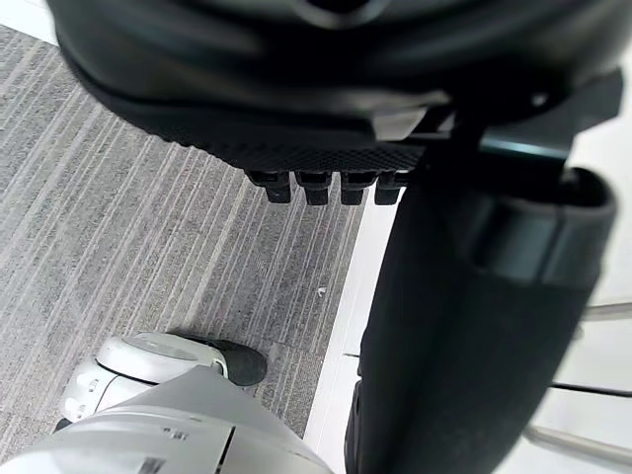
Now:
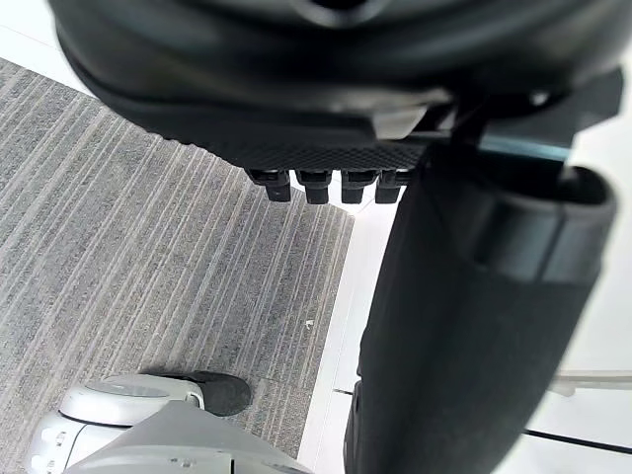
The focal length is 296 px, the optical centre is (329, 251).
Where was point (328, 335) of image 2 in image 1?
[340, 302]
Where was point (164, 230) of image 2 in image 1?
[177, 197]
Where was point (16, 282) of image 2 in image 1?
[41, 246]
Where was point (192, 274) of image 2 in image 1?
[205, 240]
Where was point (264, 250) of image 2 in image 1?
[275, 217]
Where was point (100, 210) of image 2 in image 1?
[116, 178]
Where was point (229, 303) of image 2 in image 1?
[242, 269]
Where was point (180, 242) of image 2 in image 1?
[193, 209]
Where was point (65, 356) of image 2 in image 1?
[88, 316]
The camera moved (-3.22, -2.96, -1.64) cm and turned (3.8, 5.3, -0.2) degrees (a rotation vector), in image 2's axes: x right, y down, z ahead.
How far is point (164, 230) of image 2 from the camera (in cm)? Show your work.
In image 1: (177, 197)
Lens distortion: small
With the camera's turn undone = (177, 197) rotated by (-3.8, -5.3, 0.2) degrees = (143, 214)
Parallax in x = 143 - 164 = -21 px
Pixels from centre = 143 - 329 = -186 px
Depth = (focal length · move right - pixels from centre · move ahead) / parallax = (296 · (-3.22) - (-186) · (-1.64)) / (-21) = (-953.12 - 305.04) / (-21) = -1258.16 / (-21) = 59.9 cm
